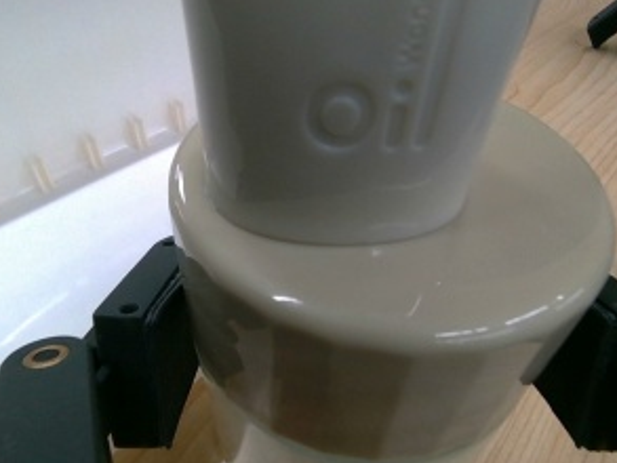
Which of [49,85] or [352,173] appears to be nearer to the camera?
[352,173]

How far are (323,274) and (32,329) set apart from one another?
0.144 m

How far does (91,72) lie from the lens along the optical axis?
0.199 m

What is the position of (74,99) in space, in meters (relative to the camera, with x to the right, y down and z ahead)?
(-0.102, -0.057, 0.199)

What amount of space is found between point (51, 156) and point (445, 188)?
19.4 cm

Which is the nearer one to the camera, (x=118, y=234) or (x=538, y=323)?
(x=538, y=323)

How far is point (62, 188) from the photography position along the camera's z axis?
20.7 centimetres

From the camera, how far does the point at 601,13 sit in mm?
375

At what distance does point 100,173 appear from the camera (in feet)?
0.715

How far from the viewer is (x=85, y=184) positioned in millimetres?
214

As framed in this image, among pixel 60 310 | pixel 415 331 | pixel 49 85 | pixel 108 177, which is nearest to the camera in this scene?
pixel 415 331

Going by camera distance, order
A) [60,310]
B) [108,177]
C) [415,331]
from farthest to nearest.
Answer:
[108,177]
[60,310]
[415,331]

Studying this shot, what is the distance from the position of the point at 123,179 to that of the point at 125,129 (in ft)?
0.081

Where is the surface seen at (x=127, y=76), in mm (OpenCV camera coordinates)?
(-84, -72, 212)

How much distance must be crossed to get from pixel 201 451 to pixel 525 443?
0.333ft

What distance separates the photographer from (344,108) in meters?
0.049

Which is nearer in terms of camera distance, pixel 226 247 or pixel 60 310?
pixel 226 247

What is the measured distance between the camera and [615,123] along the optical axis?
0.297 metres

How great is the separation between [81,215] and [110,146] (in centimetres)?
3.8

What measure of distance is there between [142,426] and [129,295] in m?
0.020

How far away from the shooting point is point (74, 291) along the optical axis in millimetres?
171

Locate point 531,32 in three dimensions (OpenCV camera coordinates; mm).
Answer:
(199, -178, 404)

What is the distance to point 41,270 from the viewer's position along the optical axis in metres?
0.177
